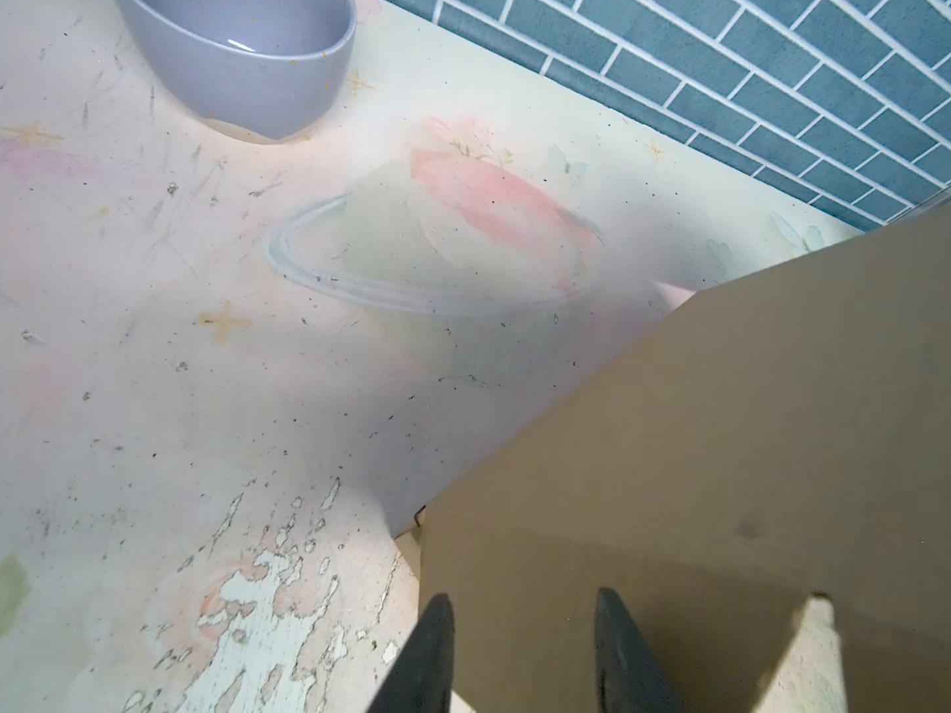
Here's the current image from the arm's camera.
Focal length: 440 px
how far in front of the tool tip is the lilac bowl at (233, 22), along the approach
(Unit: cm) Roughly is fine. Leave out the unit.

31

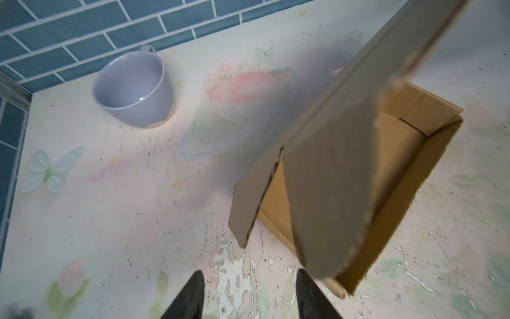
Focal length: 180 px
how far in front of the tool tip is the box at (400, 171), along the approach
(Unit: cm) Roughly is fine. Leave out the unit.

18

